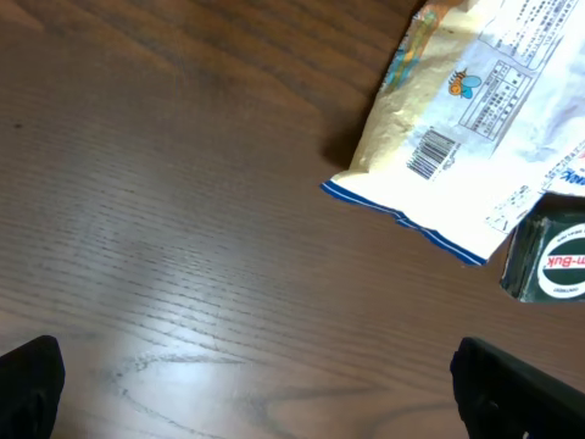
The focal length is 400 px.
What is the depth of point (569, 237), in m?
0.254
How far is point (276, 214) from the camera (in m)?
0.259
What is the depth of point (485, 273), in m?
0.288
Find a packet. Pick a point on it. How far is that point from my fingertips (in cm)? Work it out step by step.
Where the fingertips would meet: at (250, 360), depth ≈ 9.5 cm
Packet: at (512, 73), depth ≈ 20.5 cm
Forward = object depth - fingertip depth = 20.5 - 9.5 = 11.0 cm
Right of the fingertips ≈ 13.6 cm
Down from the fingertips ≈ -11.0 cm
Total distance = √(forward² + right² + down²) = √(11.0² + 13.6² + (-11.0)²) = 20.7 cm
